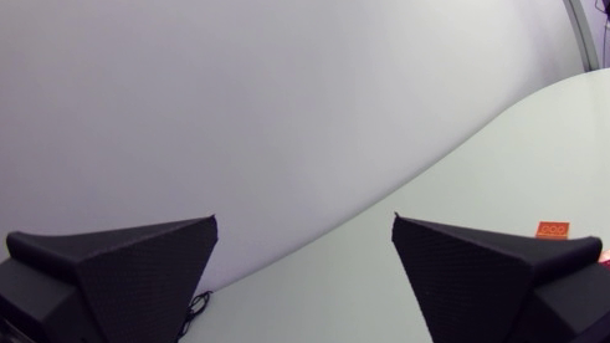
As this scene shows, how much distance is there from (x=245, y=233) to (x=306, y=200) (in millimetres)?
201

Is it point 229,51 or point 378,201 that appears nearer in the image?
point 229,51

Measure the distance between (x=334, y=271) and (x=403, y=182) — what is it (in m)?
0.344

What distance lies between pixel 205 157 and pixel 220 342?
0.487m

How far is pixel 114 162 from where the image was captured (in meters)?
0.688

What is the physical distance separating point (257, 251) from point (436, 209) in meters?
0.514

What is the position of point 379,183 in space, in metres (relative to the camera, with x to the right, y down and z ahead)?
(0.215, 0.036, 0.797)

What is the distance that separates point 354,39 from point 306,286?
639 mm

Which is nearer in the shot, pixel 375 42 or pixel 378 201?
pixel 375 42

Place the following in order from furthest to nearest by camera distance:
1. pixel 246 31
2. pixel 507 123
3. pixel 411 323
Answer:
1. pixel 507 123
2. pixel 246 31
3. pixel 411 323

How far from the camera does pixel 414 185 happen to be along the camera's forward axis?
2.483 feet

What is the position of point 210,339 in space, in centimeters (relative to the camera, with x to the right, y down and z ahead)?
(-24.3, 44.6, 61.7)

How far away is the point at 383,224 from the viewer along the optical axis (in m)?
0.691

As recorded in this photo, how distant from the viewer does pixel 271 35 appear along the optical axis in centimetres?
65.4

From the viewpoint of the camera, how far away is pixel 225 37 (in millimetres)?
640

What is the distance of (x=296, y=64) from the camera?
2.238 ft

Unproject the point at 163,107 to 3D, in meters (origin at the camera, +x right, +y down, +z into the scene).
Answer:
(-0.376, -0.164, 0.667)

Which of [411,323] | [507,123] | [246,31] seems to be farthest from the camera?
[507,123]

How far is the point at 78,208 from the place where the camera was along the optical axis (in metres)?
0.708

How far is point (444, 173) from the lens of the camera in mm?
717

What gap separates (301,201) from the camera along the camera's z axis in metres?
0.785

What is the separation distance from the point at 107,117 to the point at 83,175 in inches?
8.45

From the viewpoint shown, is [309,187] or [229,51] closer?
[229,51]
